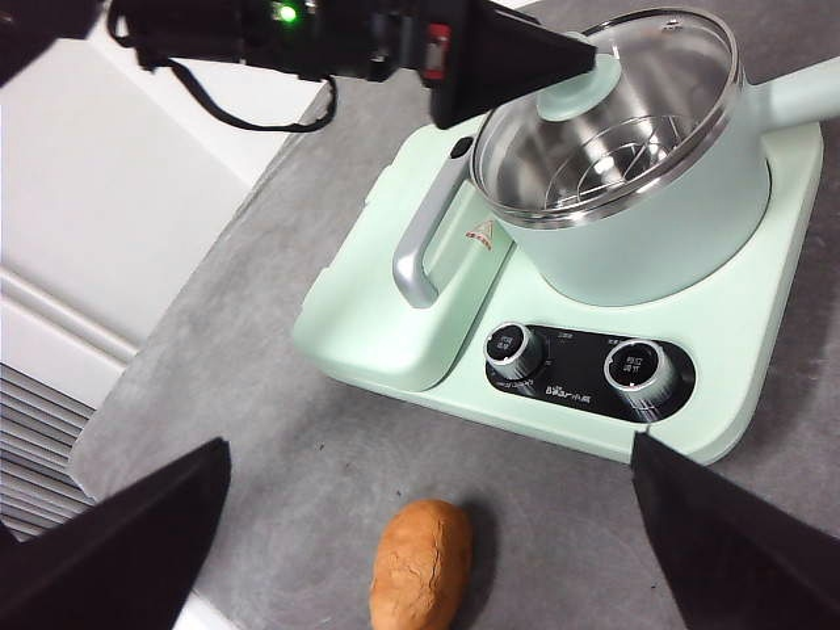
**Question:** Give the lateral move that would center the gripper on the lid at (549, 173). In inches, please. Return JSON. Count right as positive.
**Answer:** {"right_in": 2.9}

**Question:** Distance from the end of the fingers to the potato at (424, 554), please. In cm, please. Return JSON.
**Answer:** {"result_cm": 26.5}

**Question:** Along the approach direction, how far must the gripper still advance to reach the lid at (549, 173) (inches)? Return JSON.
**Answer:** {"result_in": 10.7}

